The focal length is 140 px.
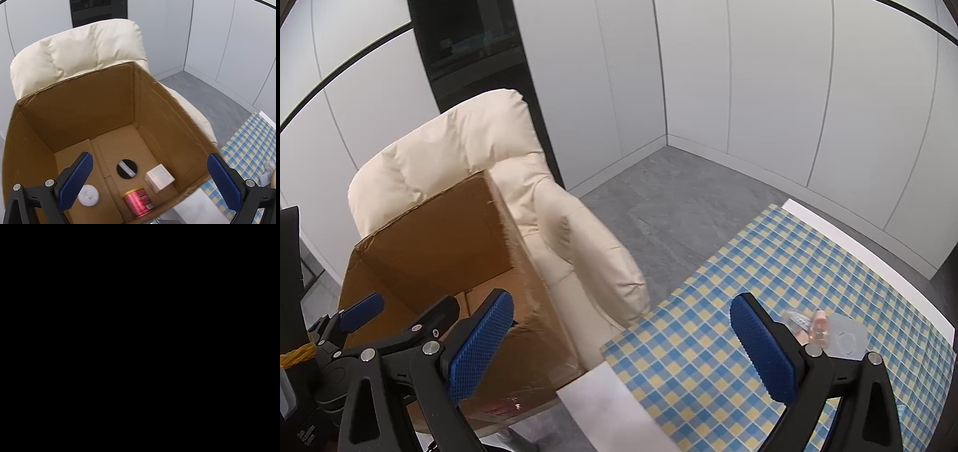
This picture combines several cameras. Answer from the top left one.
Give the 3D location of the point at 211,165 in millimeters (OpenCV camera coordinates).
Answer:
(58, 43, 93)

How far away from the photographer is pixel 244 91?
0.988 m

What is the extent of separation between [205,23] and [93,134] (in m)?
1.338

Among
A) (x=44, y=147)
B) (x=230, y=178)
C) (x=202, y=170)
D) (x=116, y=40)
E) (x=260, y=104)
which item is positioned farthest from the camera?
(x=260, y=104)

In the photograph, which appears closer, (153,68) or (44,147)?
(44,147)

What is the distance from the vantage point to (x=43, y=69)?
36.6 cm

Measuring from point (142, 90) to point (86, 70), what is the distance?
27.3 centimetres

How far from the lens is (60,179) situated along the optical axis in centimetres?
6.8

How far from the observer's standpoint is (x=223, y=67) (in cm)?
108.4

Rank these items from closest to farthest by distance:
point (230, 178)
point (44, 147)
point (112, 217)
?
point (230, 178)
point (112, 217)
point (44, 147)

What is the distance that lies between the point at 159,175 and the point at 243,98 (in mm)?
1253

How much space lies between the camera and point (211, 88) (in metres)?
1.281

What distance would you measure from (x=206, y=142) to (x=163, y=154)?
6.98 inches

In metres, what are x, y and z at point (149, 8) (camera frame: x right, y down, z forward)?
(0.062, -0.772, 0.798)

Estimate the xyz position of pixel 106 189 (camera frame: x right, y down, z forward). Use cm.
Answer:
(-8.4, 19.2, 29.7)

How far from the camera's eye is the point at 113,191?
29.7 cm

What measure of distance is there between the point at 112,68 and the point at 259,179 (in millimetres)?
485

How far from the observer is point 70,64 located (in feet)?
1.384

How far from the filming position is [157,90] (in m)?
0.248

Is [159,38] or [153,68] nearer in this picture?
[159,38]

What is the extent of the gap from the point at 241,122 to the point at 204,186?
1.011 m

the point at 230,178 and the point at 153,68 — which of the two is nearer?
the point at 230,178

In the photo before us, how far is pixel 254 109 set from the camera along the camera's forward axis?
0.963 metres
